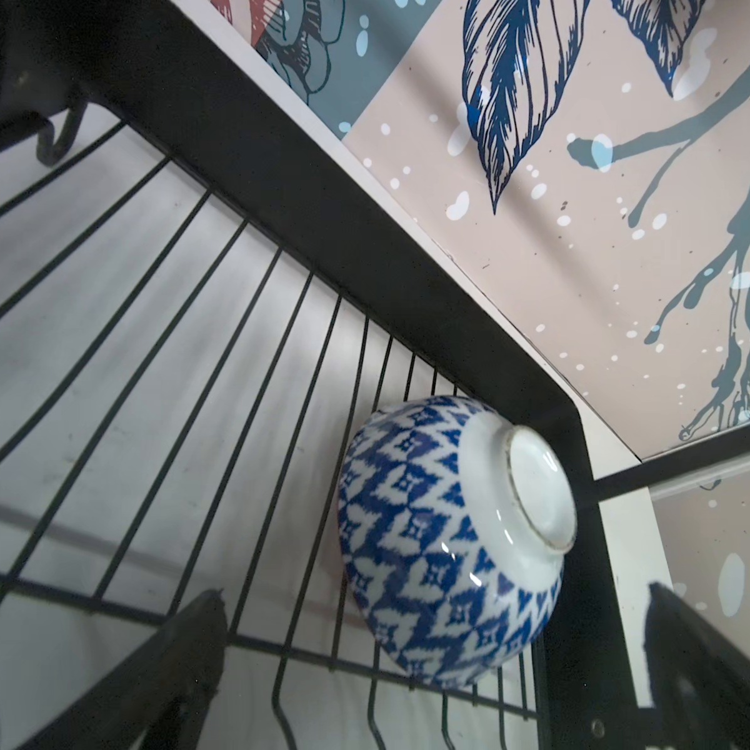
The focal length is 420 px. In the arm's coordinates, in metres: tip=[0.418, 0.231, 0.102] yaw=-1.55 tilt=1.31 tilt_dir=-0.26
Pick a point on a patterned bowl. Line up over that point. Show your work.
Patterned bowl: pixel (455, 514)
Where the gripper would land: (285, 651)
Gap right in the image ≈ 0.032 m
Gap up in the image ≈ 0.038 m
Image right, in the arm's axes = (cos(yaw), sin(yaw)) = (cos(-1.55), sin(-1.55)) = (0.021, -1.000)
Image up, in the arm's axes = (-sin(yaw), cos(yaw)) = (1.000, 0.021)
Move = gap right · image right + gap up · image up = 0.032 · (0.021, -1.000) + 0.038 · (1.000, 0.021) = (0.039, -0.031) m
Goal = tip + move = (0.418, 0.231) + (0.039, -0.031) = (0.457, 0.200) m
Distance to move = √(0.039² + (-0.031)²) = 0.050 m
Lined up before moving (within 0.02 m)? 0.050 ≥ 0.02, so no
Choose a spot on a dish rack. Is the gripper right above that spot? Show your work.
Dish rack: pixel (192, 220)
Where the gripper would land: (285, 651)
Gap right in the image ≈ -0.080 m
Gap up in the image ≈ 0.135 m
Image right, in the arm's axes = (cos(yaw), sin(yaw)) = (cos(-1.55), sin(-1.55)) = (0.021, -1.000)
Image up, in the arm's axes = (-sin(yaw), cos(yaw)) = (1.000, 0.021)
Move = gap right · image right + gap up · image up = -0.080 · (0.021, -1.000) + 0.135 · (1.000, 0.021) = (0.133, 0.083) m
Goal = tip + move = (0.418, 0.231) + (0.133, 0.083) = (0.551, 0.314) m
Distance to move = √(0.133² + 0.083²) = 0.157 m
Lined up (within 0.02 m)? 0.157 ≥ 0.02, so no
